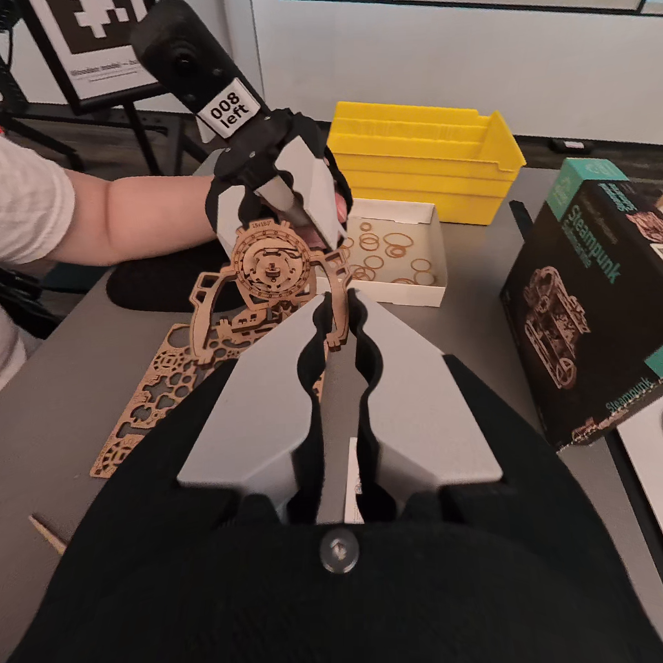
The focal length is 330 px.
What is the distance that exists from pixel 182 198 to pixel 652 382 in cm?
46.1

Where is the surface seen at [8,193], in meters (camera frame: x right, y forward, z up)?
(-0.288, 0.303, 0.124)

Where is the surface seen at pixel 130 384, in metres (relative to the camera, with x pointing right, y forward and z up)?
(-0.199, 0.338, -0.052)

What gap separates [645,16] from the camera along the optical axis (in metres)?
1.866

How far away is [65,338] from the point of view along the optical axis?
0.376 metres

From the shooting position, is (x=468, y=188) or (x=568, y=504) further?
(x=468, y=188)

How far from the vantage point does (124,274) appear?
1.352 feet

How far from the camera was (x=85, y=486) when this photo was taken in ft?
0.916

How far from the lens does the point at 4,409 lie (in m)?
0.323

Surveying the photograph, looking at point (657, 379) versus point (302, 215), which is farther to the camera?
point (302, 215)

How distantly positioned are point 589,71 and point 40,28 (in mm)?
2970

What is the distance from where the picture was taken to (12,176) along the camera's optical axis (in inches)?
11.99

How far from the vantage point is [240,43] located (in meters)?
2.182

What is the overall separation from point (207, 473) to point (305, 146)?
20.7 cm

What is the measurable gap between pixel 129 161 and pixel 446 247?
252.6cm

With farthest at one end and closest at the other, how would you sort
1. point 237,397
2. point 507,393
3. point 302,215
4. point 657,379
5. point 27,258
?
1. point 27,258
2. point 507,393
3. point 302,215
4. point 657,379
5. point 237,397

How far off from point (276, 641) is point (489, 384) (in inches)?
13.12

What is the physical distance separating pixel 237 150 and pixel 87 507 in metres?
0.301

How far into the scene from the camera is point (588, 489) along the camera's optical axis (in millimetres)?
267

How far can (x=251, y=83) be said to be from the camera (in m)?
2.362

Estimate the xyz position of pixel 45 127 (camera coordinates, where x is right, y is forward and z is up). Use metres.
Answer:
(-2.118, 2.497, 1.524)

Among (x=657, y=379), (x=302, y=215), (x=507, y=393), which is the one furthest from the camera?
(x=507, y=393)

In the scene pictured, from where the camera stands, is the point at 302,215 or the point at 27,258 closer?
the point at 302,215
